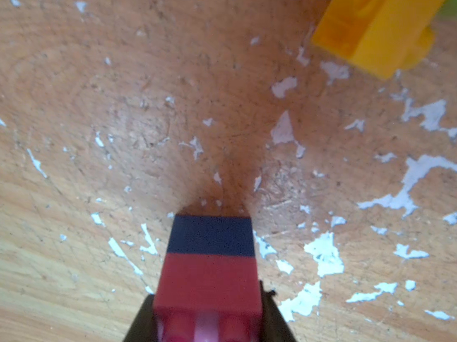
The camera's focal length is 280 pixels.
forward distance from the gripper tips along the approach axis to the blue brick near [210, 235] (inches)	0.4
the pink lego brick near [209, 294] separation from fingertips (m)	0.022
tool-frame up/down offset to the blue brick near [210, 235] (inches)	up 0.9
